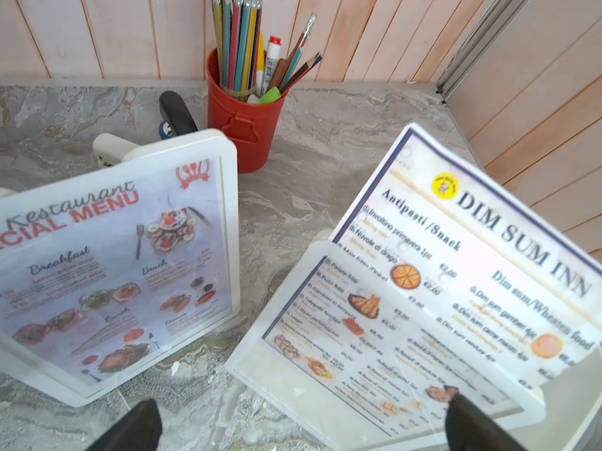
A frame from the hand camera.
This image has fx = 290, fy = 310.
I'm curious how wide the Dim Sum Inn menu at <435, 229> is.
About 2.7 inches
Please tell me the depth of the red pencil cup as seen from the camera.
About 13.1 inches
Longest visible extent of the Dim Sum Inn menu at <435, 229>?
About 5.2 inches
Determine the distance from the white menu holder at <66, 279> to the Dim Sum Inn menu at <435, 229>.
About 7.9 inches
